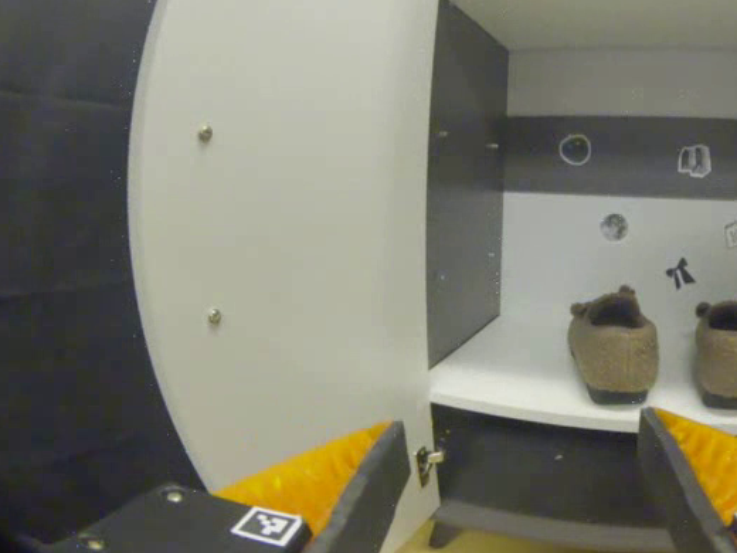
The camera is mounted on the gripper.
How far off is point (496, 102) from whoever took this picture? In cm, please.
48.4 centimeters
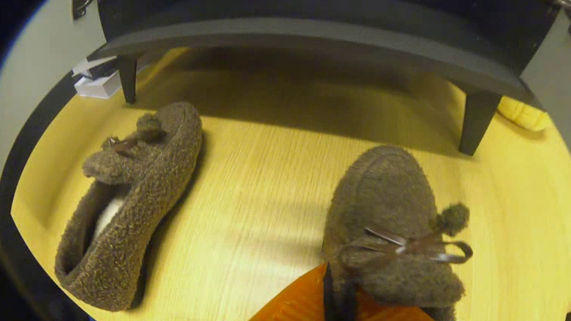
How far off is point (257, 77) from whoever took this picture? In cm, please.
32.5 centimeters
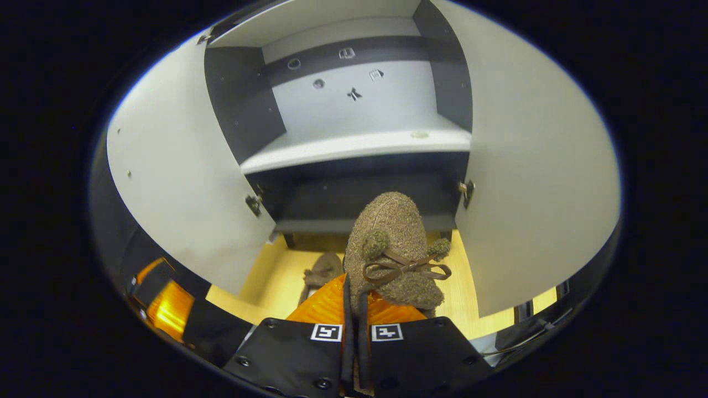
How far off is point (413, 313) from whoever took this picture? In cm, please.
8.1 centimeters
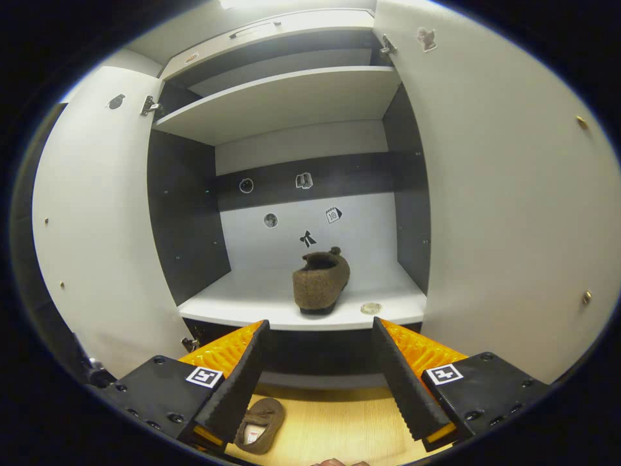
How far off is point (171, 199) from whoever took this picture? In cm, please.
37.9 centimeters
